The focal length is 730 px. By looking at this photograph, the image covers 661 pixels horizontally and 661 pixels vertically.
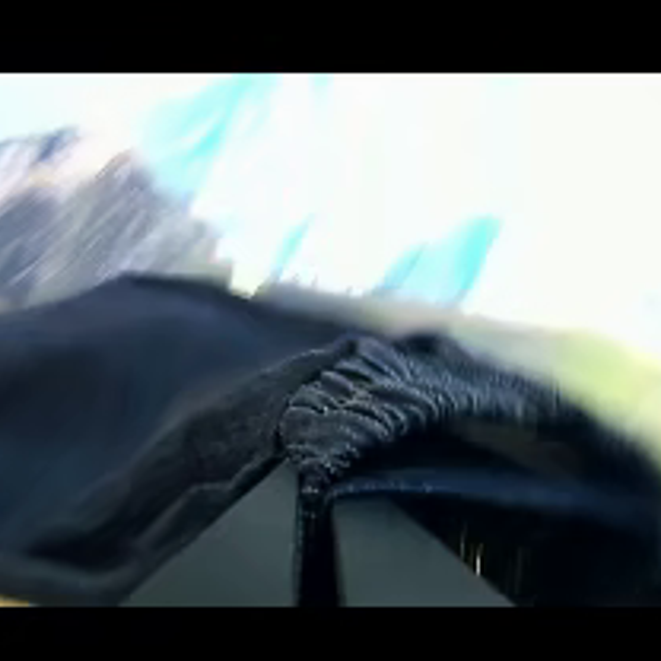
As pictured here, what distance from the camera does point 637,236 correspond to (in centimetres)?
38.5

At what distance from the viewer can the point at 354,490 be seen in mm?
137

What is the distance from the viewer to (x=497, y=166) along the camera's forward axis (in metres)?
0.440

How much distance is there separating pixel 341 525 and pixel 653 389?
0.274 metres

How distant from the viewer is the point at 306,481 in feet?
0.475

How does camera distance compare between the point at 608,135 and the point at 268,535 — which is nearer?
the point at 268,535

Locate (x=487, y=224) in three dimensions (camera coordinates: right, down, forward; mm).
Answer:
(90, -61, 431)

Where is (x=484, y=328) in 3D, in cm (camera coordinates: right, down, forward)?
(8.5, -0.1, 40.8)

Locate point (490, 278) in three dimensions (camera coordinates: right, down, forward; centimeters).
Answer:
(9.0, -2.9, 41.8)

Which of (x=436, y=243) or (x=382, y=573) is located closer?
(x=382, y=573)

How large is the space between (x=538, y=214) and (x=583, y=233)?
2.8 centimetres

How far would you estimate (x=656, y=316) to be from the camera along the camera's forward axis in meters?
0.367

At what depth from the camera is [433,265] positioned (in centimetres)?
43.9

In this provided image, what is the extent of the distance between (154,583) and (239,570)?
13 mm

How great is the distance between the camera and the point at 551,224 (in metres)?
0.412

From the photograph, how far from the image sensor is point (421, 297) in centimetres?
43.7

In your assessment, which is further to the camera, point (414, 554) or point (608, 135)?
point (608, 135)

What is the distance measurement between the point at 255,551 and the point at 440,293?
0.330 meters

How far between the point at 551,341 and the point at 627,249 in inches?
2.33

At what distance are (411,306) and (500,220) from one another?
0.069 m

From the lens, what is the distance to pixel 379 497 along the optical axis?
0.135 meters
